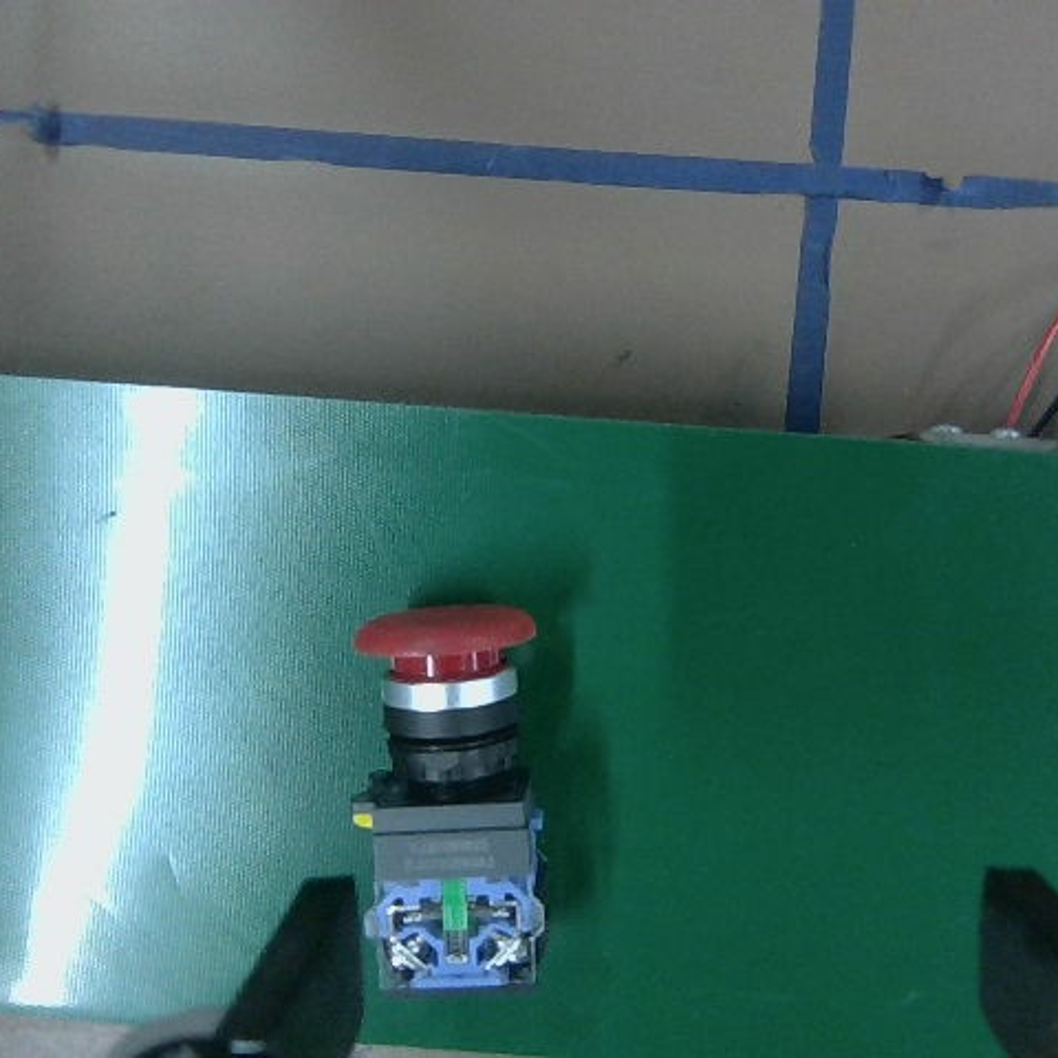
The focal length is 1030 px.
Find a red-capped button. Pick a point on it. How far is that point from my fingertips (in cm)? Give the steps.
Where the fingertips would meet: at (663, 898), depth: about 16.0 cm
Red-capped button: at (439, 644), depth: about 21.4 cm
Forward = object depth - fingertip depth = 21.4 - 16.0 = 5.4 cm
Right of the fingertips: about -4.3 cm
Down from the fingertips: about -3.3 cm
Straight-line distance = sqrt(forward^2 + right^2 + down^2) = sqrt(5.4^2 + (-4.3)^2 + (-3.3)^2) = 7.7 cm
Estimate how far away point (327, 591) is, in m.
0.242
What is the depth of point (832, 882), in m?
0.241
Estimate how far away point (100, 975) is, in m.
0.243
